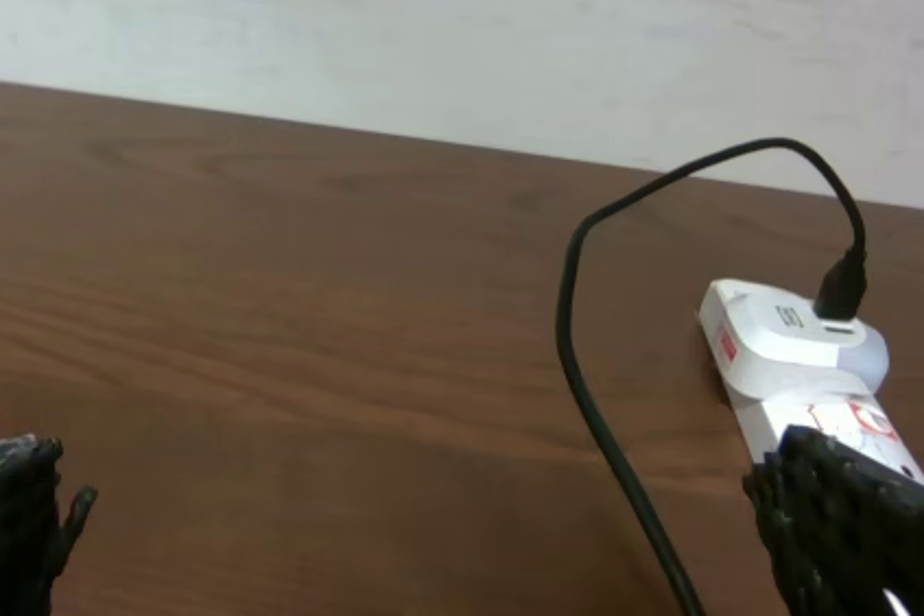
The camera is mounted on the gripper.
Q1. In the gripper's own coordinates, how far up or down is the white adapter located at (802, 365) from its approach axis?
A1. 11.0 cm down

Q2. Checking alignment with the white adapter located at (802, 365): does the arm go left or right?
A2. right

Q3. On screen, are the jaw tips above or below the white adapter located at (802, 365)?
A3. below

